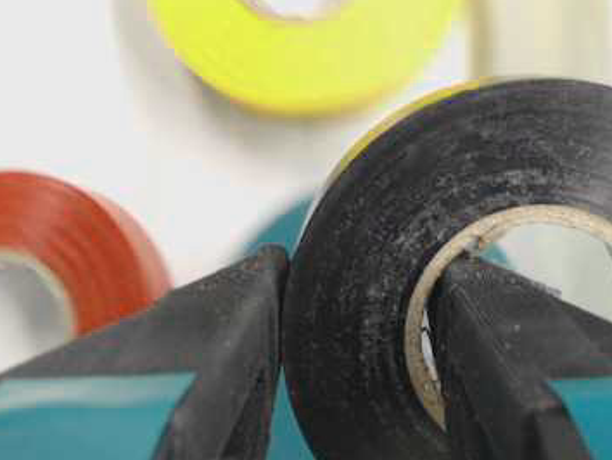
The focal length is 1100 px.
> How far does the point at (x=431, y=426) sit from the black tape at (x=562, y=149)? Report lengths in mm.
39
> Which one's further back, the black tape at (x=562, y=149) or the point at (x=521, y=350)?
black tape at (x=562, y=149)
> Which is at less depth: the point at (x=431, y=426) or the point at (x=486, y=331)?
point at (x=486, y=331)
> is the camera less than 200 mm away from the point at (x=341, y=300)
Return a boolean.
True
